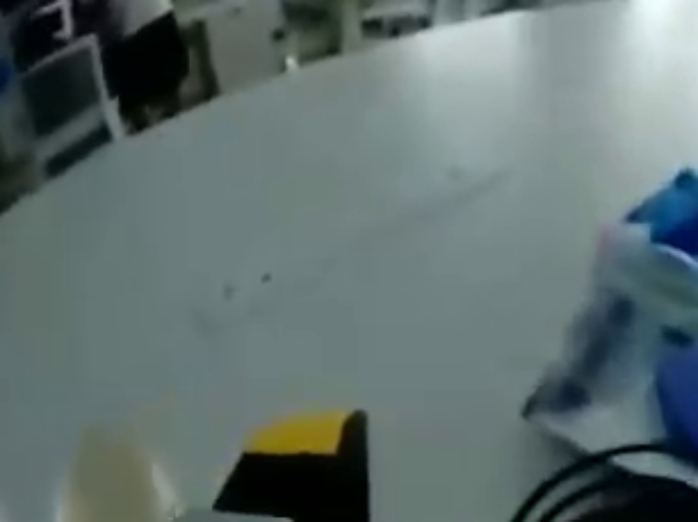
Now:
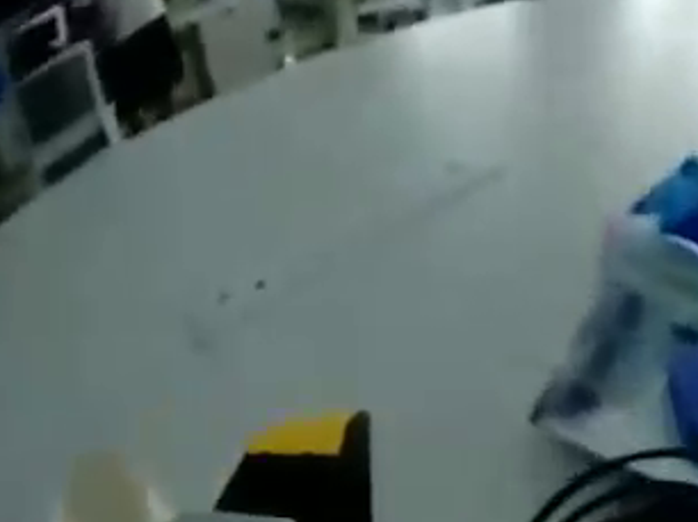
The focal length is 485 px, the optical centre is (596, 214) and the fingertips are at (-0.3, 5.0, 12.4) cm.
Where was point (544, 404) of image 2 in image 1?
[536, 400]
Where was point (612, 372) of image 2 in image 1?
[603, 371]
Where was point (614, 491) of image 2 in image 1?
[597, 483]
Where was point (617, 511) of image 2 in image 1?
[600, 503]
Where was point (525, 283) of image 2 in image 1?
[522, 286]
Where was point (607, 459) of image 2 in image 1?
[591, 453]
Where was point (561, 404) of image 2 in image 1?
[553, 400]
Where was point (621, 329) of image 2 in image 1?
[614, 327]
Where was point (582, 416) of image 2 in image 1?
[572, 411]
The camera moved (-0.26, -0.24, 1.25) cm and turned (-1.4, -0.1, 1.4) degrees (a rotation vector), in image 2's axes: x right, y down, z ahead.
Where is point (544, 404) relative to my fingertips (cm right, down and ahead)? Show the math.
Same point in image 1: (536, 400)
Lens distortion: small
Without the rotation = (536, 400) rotated by (1.4, 0.1, -1.4) degrees = (542, 388)
Disparity in y = 388 − 404 = -16 px
Pixels from centre = 388 − 214 = 174 px
Depth = (focal length × move down − pixels from centre × move ahead) ÷ disparity = (485 × (-0.24) − 174 × 1.25) ÷ (-16) = (-116.4 − 217.5) ÷ (-16) = -333.9 ÷ (-16) = 20.9 cm
Right of the camera ≈ -2.4 cm
Down from the camera ≈ 8.7 cm
From the fingertips = (right, down, depth) − fingertips = (-2.4, 8.7, 20.9) − (-0.3, 5.0, 12.4) = (-2.1, 3.7, 8.5) cm
Is that point where the fingertips would close? no
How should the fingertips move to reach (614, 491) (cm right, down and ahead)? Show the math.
Same point in image 1: (597, 483)
Lens distortion: too large to triangulate
Depth ≈ 18.1 cm
Right of the camera ≈ 0.8 cm
Down from the camera ≈ 11.7 cm
From the fingertips = (right, down, depth) − fingertips = (0.8, 11.7, 18.1) − (-0.3, 5.0, 12.4) = (1.1, 6.7, 5.7) cm
Is that point where the fingertips would close? no
